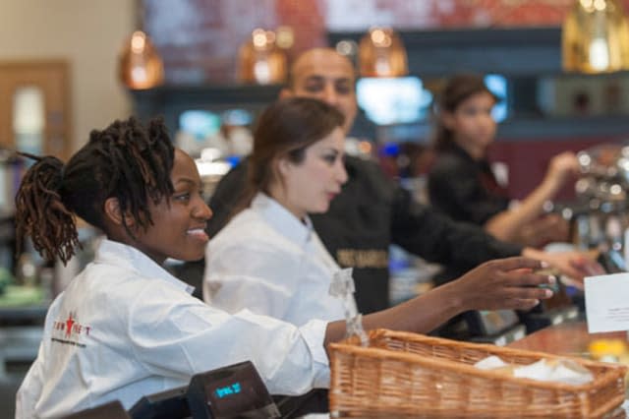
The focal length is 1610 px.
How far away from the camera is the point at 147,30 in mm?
14150

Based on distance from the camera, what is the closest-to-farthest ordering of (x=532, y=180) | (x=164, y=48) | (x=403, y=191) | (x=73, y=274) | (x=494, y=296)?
(x=494, y=296) < (x=403, y=191) < (x=73, y=274) < (x=532, y=180) < (x=164, y=48)

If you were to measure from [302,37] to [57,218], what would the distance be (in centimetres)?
1150

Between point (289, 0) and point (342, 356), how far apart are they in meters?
12.4

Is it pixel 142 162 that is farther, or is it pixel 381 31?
pixel 381 31

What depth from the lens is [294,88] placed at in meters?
5.05

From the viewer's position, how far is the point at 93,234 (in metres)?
7.90

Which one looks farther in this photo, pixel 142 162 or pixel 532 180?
pixel 532 180

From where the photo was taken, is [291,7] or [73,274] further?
[291,7]

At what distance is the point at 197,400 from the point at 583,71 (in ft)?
11.3

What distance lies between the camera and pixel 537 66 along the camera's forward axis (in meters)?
12.2

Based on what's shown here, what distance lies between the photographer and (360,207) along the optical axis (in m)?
4.46

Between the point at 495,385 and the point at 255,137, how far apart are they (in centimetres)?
229

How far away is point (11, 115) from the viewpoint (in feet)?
48.0

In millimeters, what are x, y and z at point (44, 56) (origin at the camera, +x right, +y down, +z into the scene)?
(-2447, -1386, 14625)

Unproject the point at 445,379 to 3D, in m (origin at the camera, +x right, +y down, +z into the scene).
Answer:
(0.16, 0.20, 1.94)

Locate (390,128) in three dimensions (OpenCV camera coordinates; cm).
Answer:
(57, -60, 1201)

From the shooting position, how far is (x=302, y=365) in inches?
96.5

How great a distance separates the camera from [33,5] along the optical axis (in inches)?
579

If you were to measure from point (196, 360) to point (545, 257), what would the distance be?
1.69m

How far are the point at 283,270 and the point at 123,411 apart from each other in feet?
5.71

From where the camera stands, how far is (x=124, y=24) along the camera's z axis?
47.3ft

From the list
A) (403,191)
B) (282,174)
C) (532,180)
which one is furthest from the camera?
(532,180)
